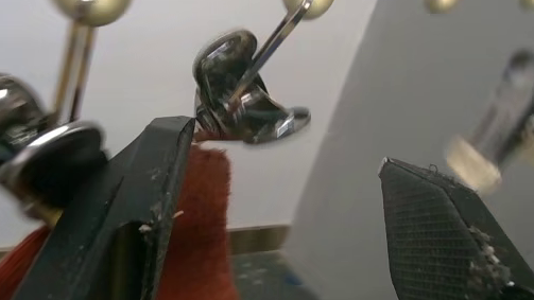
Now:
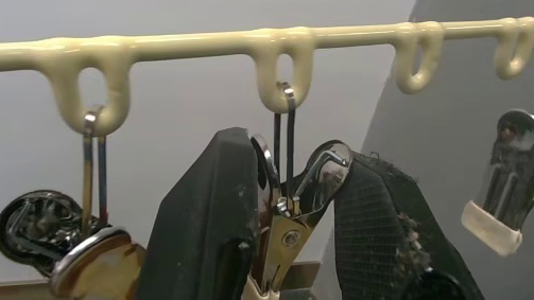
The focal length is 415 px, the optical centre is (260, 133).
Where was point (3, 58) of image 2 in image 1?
moved
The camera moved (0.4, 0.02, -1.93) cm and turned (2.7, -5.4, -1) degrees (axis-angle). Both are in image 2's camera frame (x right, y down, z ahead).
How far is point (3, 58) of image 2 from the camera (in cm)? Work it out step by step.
Same point in image 1: it moved, so can't triangulate
Depth: about 9.4 cm
